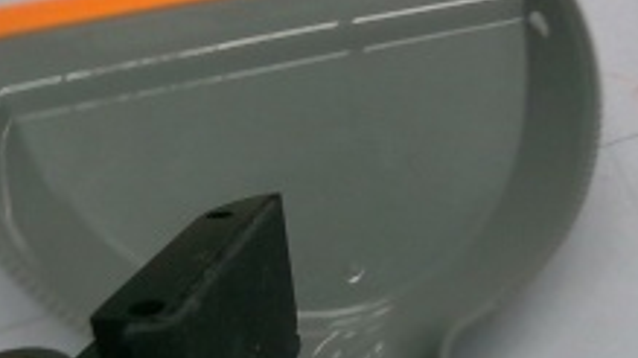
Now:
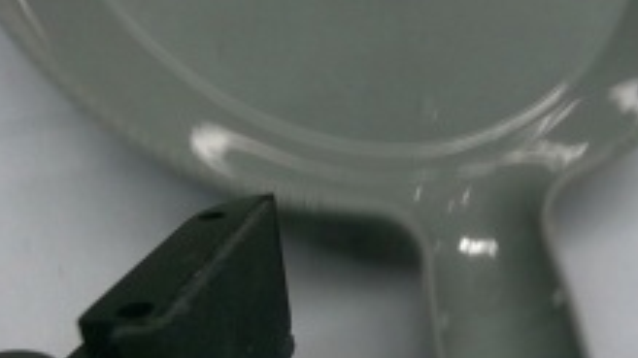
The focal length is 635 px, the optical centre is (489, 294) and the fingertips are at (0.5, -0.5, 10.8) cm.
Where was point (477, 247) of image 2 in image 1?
out of view
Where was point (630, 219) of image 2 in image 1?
[535, 344]
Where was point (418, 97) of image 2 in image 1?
[344, 264]
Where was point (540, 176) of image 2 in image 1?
[439, 325]
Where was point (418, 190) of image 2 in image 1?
[336, 350]
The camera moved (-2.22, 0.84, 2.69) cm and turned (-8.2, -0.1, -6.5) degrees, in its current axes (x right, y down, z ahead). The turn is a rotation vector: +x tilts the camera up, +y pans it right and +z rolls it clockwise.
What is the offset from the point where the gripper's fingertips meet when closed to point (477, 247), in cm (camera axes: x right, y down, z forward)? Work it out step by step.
Same point in image 1: out of view, so can't triangulate
Depth ≈ 14.2 cm
Right of the camera = (x - centre x) · depth / focal length = (477 - 489) · 14.2 / 635 = -0.3 cm
Down from the camera = (y - centre y) · depth / focal length = (247 - 294) · 14.2 / 635 = -1.1 cm
Offset = (right, down, depth) - fingertips = (-0.3, -1.1, 14.2) - (0.5, -0.5, 10.8) = (-0.8, -0.6, 3.4) cm
Is that point where the fingertips would close? no
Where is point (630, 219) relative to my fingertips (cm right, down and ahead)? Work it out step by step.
Same point in image 1: (535, 344)
Lens distortion: small
With the camera's turn undone = (535, 344) rotated by (8.2, 0.1, 6.5) degrees = (535, 258)
Shift in x = 535 - 630 = -95 px
Pixels from centre = 535 - 489 = 46 px
Depth = (focal length · move right - pixels from centre · move ahead) / shift = (635 · (-2.22) - 46 · 2.69) / (-95) = (-1409.7 - 123.74) / (-95) = -1533.44 / (-95) = 16.1 cm
Right of the camera = (x - centre x) · depth / focal length = (630 - 489) · 16.1 / 635 = 3.6 cm
Down from the camera = (y - centre y) · depth / focal length = (219 - 294) · 16.1 / 635 = -1.9 cm
Offset = (right, down, depth) - fingertips = (3.6, -1.9, 16.1) - (0.5, -0.5, 10.8) = (3.1, -1.4, 5.3) cm
Is that point where the fingertips would close? no
